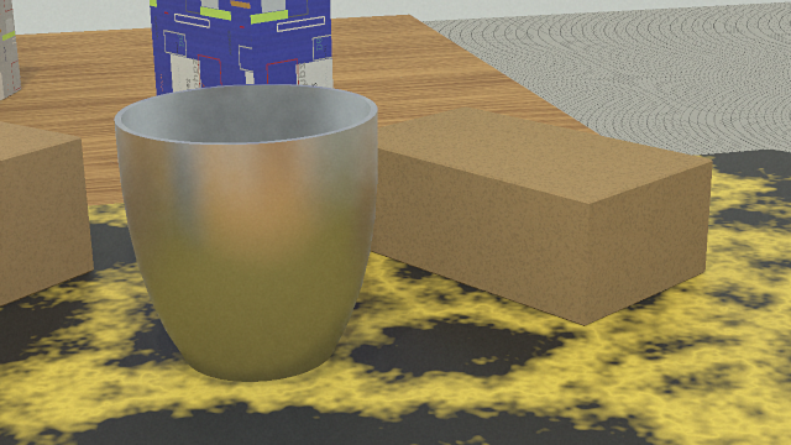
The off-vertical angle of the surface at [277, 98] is 0°.
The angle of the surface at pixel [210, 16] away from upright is 0°.
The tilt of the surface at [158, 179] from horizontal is 89°.
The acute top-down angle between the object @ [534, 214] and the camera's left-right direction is 47°.
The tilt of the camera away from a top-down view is 72°.
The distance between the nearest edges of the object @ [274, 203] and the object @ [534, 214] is 5.0 cm.
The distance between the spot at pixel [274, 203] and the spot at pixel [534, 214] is 11.1 cm.
